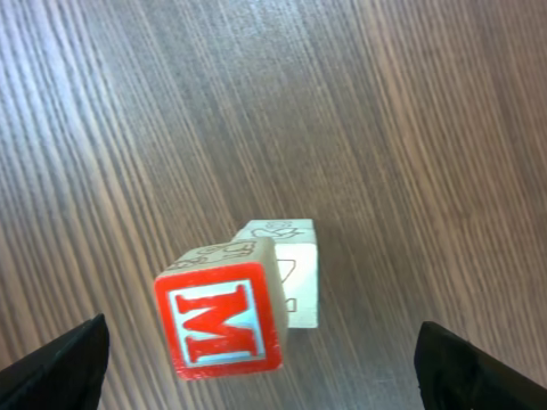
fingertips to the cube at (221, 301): 15 millimetres.
